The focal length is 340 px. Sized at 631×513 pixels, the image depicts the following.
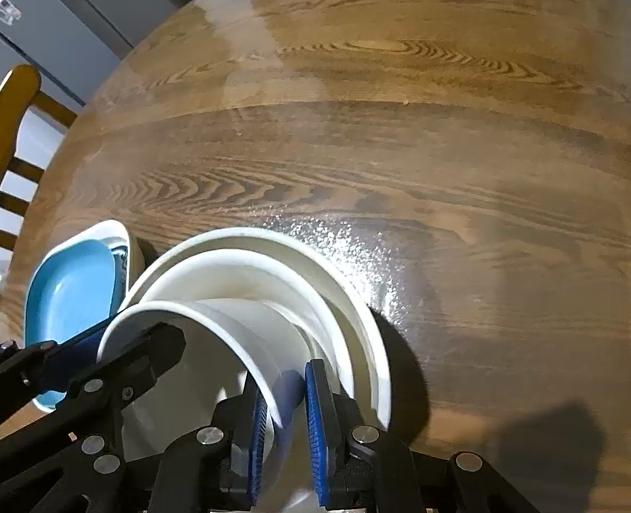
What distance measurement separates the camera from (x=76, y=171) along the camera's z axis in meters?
0.328

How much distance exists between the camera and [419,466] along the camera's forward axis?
7.0 centimetres

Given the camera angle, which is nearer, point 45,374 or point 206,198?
point 45,374

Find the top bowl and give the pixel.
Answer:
[201,341]

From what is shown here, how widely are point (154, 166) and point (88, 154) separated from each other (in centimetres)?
14.8

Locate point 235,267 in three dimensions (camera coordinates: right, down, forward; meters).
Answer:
(-0.035, 0.005, 0.145)

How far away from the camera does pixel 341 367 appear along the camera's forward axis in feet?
0.399

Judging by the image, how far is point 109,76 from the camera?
41.0cm

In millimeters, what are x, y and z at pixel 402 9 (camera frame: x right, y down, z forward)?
(90, -243, 262)

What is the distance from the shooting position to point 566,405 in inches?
5.05

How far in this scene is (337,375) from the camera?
0.410 ft

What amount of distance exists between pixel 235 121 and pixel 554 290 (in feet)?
0.844

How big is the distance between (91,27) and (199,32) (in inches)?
31.03

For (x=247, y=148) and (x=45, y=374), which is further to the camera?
(x=247, y=148)

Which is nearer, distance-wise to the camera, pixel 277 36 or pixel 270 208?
pixel 270 208

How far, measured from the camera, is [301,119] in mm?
239

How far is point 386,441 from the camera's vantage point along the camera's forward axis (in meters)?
0.075

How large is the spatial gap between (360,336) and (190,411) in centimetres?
9.5
